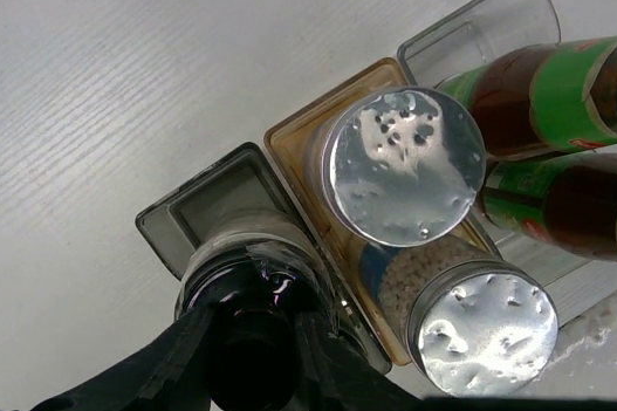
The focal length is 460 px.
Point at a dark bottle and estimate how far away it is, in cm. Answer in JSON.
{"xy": [561, 98], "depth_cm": 16.2}
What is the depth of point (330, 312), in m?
0.156
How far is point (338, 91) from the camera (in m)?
0.234
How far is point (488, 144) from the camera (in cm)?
21.4
